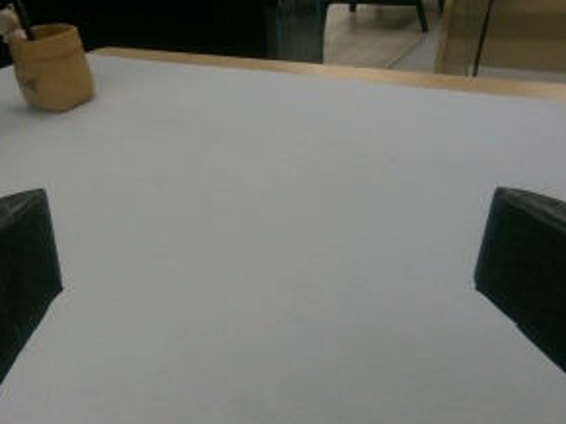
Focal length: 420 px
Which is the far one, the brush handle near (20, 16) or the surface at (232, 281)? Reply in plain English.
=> Looking at the brush handle near (20, 16) and the surface at (232, 281), the one further back is the brush handle near (20, 16).
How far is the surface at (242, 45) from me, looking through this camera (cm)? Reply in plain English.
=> From the viewpoint of this photo, the surface at (242, 45) is 165.0 centimetres away.
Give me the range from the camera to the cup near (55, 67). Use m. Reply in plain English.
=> From the viewpoint of this photo, the cup near (55, 67) is 0.417 metres away.
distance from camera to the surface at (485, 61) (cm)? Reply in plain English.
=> The range from the camera to the surface at (485, 61) is 150.0 centimetres.
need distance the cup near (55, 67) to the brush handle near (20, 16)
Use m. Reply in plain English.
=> The cup near (55, 67) and the brush handle near (20, 16) are 0.063 metres apart.
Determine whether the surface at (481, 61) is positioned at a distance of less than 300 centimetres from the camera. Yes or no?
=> Yes.
